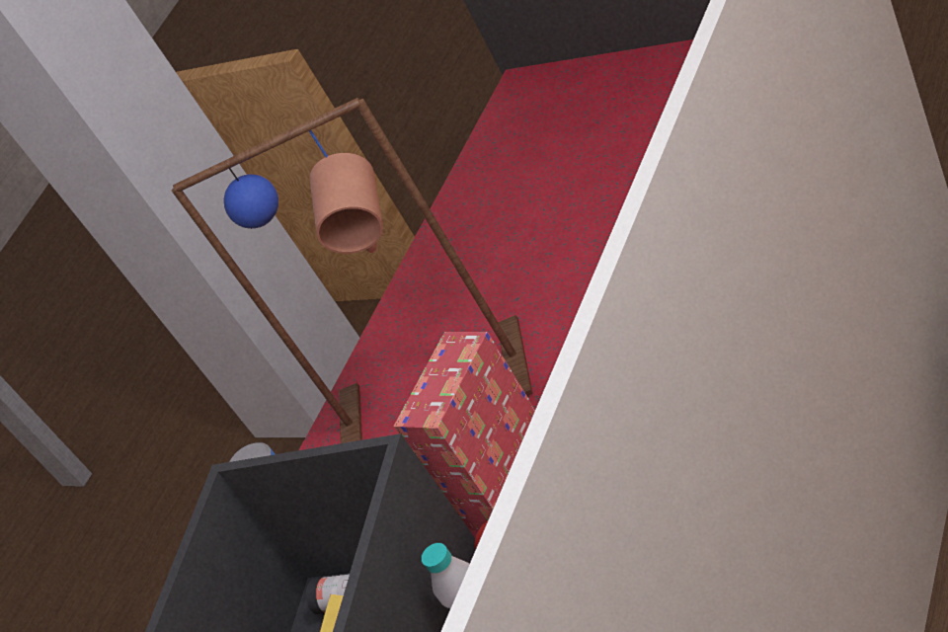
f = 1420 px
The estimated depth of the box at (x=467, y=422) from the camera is 1.64 m.
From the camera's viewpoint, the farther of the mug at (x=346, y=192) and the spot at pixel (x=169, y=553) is the spot at pixel (x=169, y=553).
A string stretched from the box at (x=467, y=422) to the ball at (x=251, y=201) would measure 0.37 m.
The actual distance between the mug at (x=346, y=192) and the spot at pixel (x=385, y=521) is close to 0.40 m.
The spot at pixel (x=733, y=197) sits 1.61 m from the camera.
